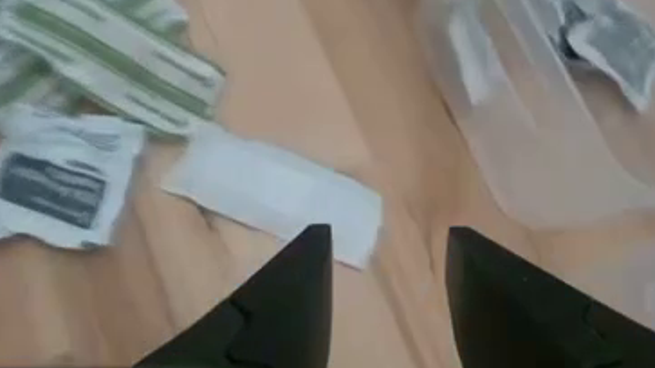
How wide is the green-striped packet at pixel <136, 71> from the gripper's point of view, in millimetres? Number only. 34
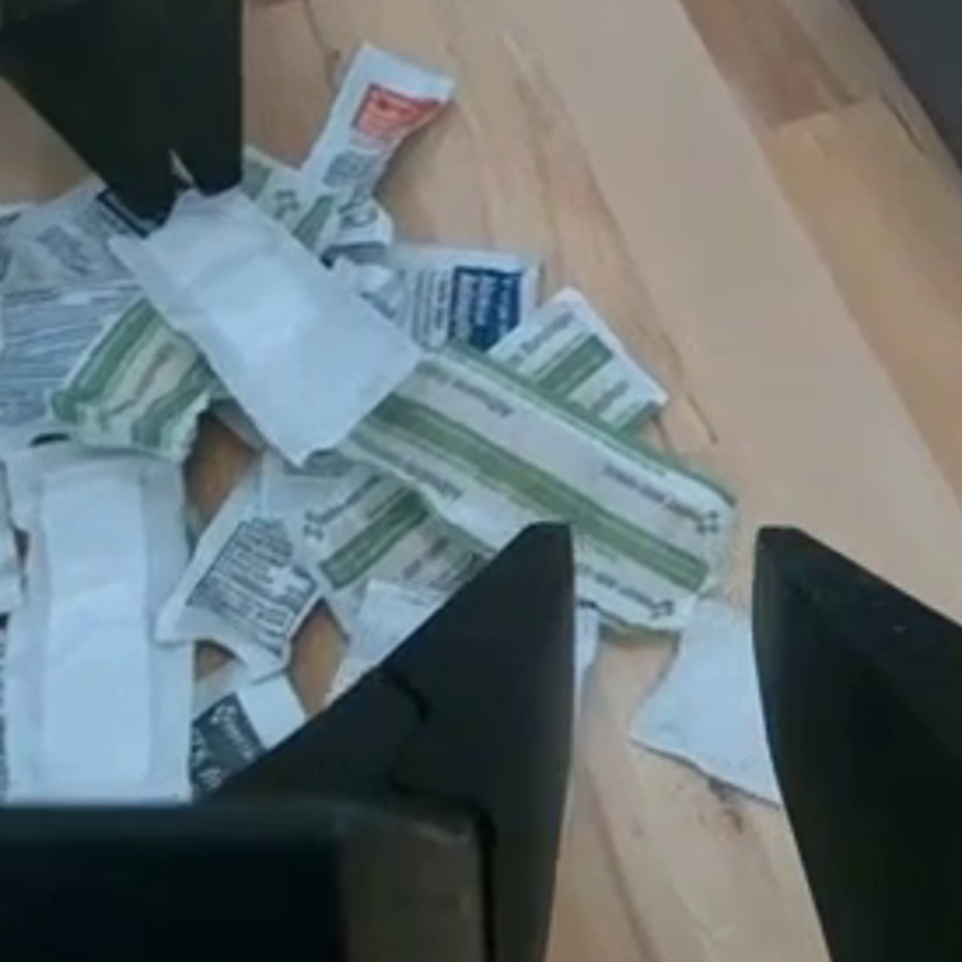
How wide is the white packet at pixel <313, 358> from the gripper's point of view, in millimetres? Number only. 32
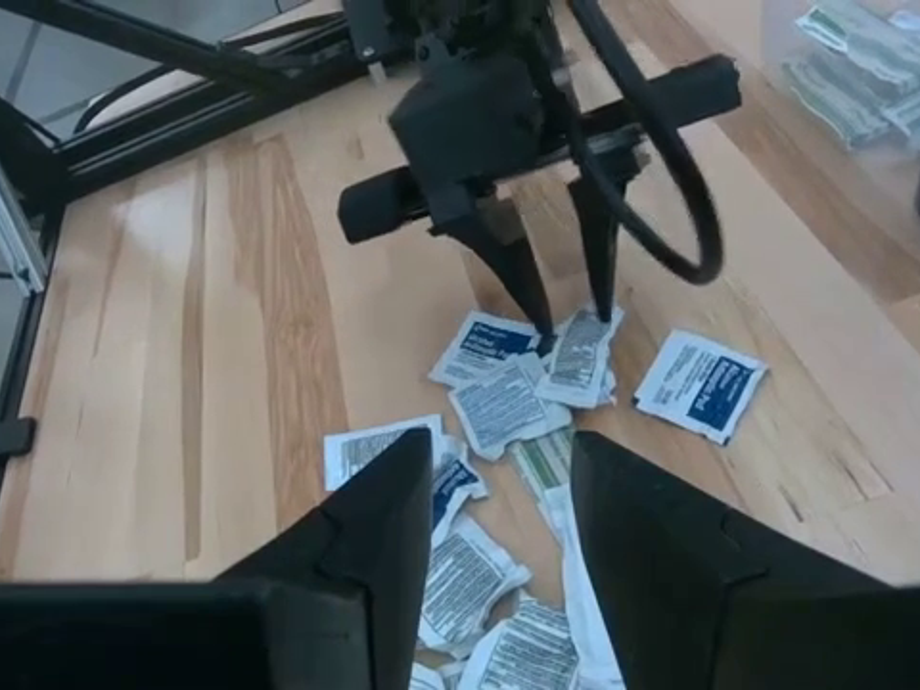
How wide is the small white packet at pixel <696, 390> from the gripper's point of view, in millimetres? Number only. 45
